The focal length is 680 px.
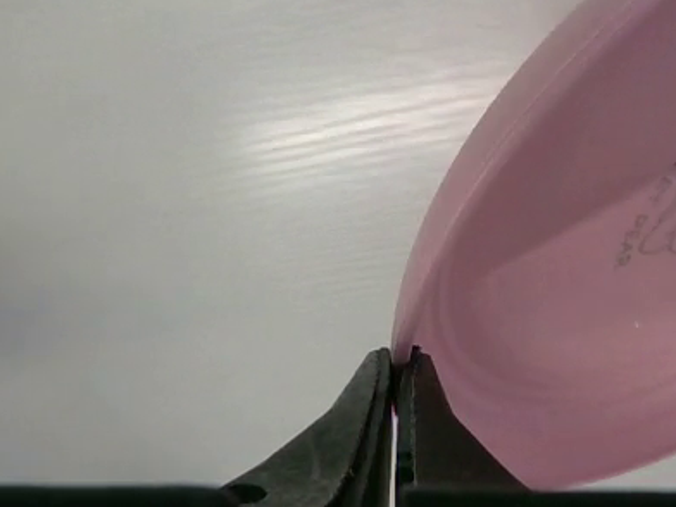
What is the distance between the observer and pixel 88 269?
362 millimetres

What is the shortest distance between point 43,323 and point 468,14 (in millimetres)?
301

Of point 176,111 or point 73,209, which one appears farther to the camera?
point 73,209

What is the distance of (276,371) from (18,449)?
257mm

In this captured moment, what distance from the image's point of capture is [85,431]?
1.509 feet

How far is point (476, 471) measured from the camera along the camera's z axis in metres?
0.08

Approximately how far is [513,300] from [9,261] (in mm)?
314

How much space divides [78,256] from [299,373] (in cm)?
12.5

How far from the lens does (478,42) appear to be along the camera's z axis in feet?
0.74

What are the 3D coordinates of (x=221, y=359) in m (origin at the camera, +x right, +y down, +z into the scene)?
(-0.061, 0.057, 0.368)

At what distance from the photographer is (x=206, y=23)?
0.26 metres

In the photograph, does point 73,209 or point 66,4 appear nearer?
point 66,4

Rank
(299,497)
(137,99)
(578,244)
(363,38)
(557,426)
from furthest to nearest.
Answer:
1. (137,99)
2. (363,38)
3. (557,426)
4. (578,244)
5. (299,497)

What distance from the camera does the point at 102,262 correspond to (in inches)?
14.01

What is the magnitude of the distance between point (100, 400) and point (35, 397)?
0.05 metres

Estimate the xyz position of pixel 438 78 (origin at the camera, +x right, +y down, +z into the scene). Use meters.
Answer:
(0.036, -0.061, 0.237)

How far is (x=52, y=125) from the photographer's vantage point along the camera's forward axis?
0.31 m

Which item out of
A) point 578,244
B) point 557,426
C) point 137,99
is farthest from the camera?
point 137,99

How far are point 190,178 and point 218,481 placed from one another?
0.23 metres

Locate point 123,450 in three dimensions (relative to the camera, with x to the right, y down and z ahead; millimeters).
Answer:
(-140, 130, 459)

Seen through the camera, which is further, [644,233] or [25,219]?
[25,219]

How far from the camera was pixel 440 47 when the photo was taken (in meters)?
0.23

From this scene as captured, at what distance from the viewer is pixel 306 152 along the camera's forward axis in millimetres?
275
